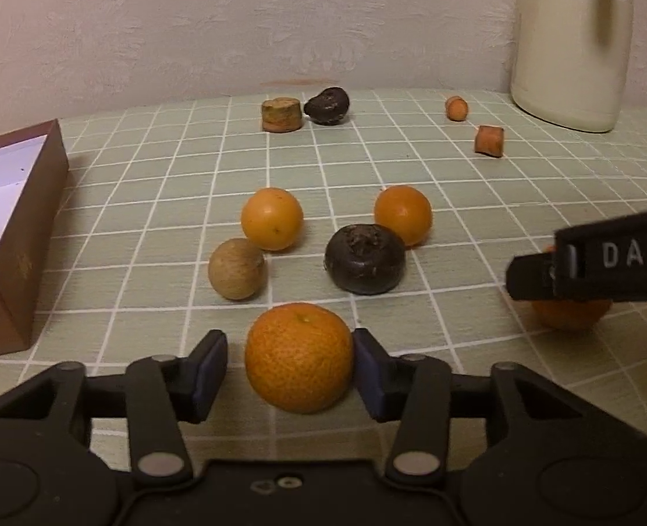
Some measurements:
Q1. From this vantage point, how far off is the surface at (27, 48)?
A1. 14.7 inches.

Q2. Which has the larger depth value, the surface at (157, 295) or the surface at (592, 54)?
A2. The surface at (592, 54).

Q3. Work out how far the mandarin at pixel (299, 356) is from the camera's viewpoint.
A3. 5.1 inches.

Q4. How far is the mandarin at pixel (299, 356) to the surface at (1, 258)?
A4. 5.5 inches.

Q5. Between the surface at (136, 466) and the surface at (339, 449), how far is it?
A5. 3.7 inches.

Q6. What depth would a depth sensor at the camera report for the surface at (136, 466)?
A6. 2.3 inches.

